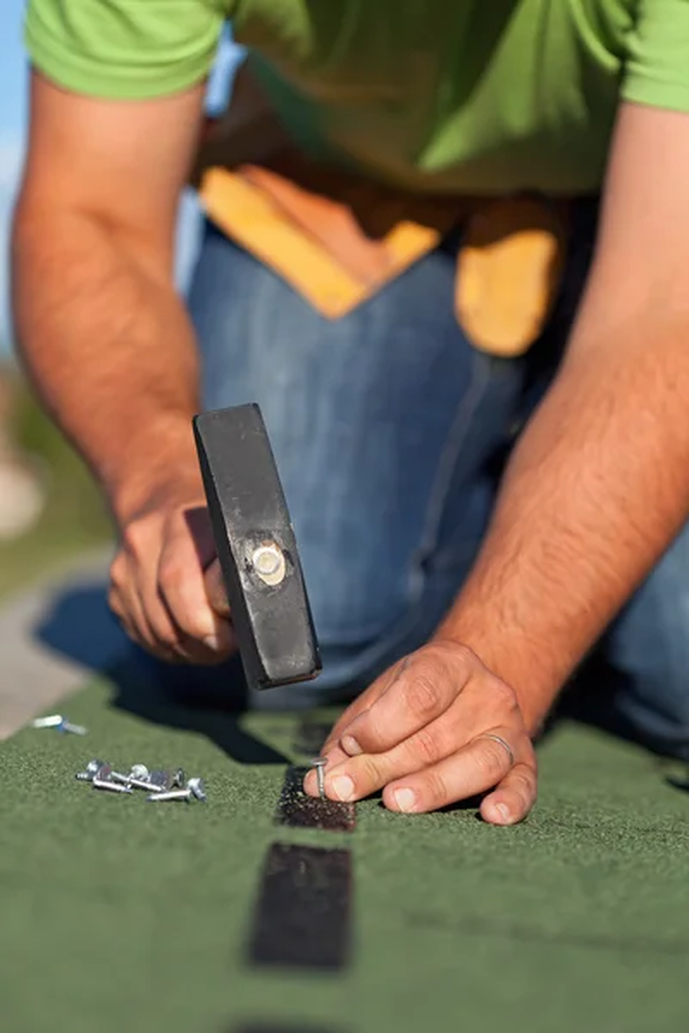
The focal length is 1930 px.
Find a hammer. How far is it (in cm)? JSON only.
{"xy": [255, 550], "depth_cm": 83.2}
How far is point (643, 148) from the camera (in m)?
0.987
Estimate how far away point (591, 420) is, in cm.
94.7
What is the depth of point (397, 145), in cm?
121.0
